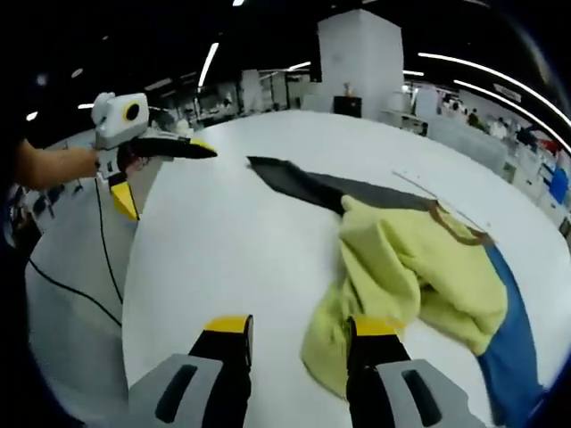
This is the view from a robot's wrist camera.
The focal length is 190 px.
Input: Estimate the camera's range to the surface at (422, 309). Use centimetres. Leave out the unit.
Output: 14.3
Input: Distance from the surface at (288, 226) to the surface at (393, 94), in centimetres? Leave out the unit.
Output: 263.7
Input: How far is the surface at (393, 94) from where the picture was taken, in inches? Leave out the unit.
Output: 69.1
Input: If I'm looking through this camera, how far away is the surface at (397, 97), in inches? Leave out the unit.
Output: 68.0
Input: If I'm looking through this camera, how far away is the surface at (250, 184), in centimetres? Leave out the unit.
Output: 36.8
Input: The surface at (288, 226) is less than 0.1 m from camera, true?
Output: nope
